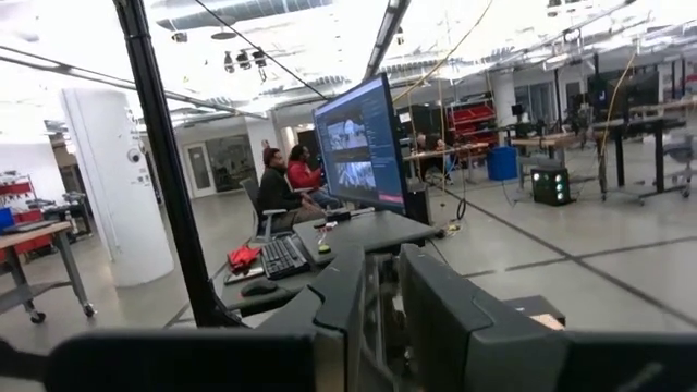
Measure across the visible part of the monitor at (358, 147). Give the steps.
Real span: about 41.0 cm
Edges: (350, 91), (368, 205)
Apparent span = sqrt((368 - 350)^2 + (205 - 91)^2) = 115 px
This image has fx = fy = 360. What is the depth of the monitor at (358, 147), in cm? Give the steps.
Distance = focal length * real span / apparent span = 360 * 41.0 / 115 = 128.3 cm
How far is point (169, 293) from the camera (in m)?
3.84
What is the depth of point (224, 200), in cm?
564.9
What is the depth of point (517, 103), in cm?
605.8
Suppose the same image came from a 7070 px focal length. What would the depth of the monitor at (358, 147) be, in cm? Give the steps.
Distance = focal length * real span / apparent span = 7070 * 41.0 / 115 = 2520.6 cm
